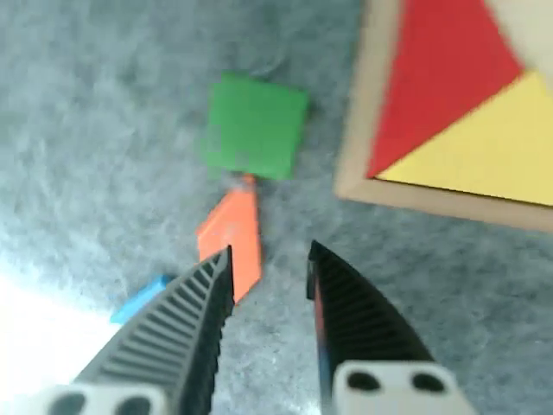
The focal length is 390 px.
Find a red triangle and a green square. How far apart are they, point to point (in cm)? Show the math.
Red triangle: pixel (454, 60), depth ≈ 12.9 cm
Green square: pixel (252, 137), depth ≈ 14.3 cm
Offset in the image plane ≈ 7.0 cm
Depth offset = 14.3 - 12.9 = 1.4 cm
Straight-line distance = sqrt(offset in the image plane^2 + depth offset^2) = sqrt(7.0^2 + 1.4^2) = 7.1 cm
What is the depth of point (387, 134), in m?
0.141
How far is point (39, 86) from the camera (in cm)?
14.7
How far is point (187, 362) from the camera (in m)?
0.080
